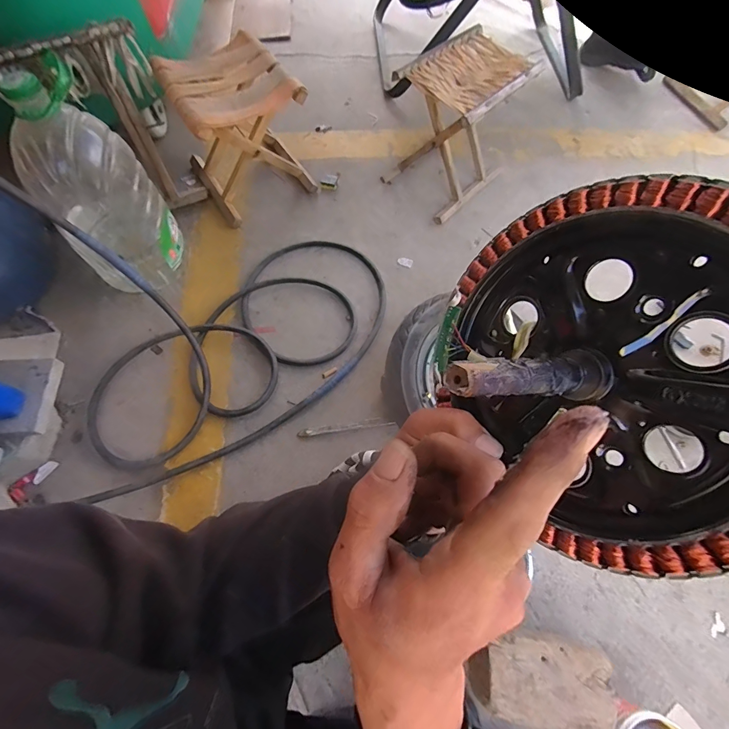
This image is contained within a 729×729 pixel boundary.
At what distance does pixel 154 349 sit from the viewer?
869 mm

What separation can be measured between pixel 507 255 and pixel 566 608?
2.489ft

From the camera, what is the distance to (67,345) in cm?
87.7

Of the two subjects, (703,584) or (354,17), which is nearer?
(703,584)

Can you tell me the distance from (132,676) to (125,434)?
660 mm

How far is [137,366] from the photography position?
85.3 centimetres

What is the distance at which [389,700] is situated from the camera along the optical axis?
0.175 m

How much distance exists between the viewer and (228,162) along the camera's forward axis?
109.4 cm

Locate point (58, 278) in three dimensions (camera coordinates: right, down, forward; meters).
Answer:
(-0.797, -0.224, 0.983)

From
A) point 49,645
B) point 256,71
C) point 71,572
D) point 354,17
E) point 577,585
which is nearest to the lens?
point 49,645

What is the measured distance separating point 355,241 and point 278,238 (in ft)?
0.687

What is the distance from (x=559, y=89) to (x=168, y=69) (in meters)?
1.215

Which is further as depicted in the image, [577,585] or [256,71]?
[256,71]

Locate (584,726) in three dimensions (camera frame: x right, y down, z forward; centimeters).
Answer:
(32.0, 52.6, 54.8)

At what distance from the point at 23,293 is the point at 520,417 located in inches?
45.81

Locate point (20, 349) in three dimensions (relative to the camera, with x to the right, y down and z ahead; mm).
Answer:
(-793, -34, 871)

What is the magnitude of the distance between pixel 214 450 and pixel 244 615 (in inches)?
21.45

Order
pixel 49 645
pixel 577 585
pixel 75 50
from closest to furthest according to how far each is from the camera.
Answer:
pixel 49 645 → pixel 577 585 → pixel 75 50

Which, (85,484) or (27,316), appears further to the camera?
(27,316)

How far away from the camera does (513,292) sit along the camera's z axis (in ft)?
0.787

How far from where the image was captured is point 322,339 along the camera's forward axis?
905 millimetres

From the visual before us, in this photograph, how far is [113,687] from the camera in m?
0.225

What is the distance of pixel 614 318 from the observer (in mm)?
197
